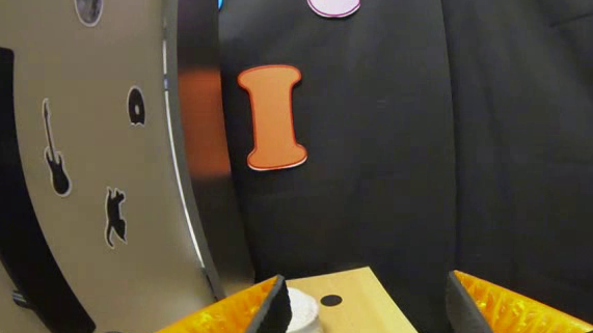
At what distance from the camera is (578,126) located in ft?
1.75

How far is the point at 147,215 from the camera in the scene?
0.33 metres

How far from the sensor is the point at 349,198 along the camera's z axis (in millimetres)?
1001

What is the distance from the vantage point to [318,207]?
1001 millimetres

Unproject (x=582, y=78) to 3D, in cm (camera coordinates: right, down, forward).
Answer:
(60.5, -20.1, 49.9)

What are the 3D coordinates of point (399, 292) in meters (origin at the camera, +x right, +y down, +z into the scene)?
(0.339, 0.516, 1.074)

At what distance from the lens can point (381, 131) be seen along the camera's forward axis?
968mm

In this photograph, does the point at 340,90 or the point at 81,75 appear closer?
the point at 81,75

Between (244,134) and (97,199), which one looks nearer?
(97,199)

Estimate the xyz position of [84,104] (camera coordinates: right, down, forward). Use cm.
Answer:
(-16.5, -4.6, 21.4)

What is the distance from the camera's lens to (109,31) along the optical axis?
9.62 inches

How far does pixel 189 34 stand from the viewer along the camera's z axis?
45.6 centimetres

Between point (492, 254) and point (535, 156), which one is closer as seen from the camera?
point (535, 156)

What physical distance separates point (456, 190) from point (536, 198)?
33.9 cm

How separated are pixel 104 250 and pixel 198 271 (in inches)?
10.13

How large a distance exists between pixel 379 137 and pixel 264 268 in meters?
0.59

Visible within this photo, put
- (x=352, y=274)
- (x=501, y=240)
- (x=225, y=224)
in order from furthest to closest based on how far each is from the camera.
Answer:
(x=352, y=274)
(x=501, y=240)
(x=225, y=224)

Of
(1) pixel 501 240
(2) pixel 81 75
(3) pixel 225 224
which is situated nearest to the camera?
(2) pixel 81 75

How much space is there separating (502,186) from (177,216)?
0.84 m

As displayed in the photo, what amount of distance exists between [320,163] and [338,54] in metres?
0.37

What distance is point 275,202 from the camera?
987 millimetres

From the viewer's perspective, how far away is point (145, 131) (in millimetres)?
348

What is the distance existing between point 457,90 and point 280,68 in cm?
56.9
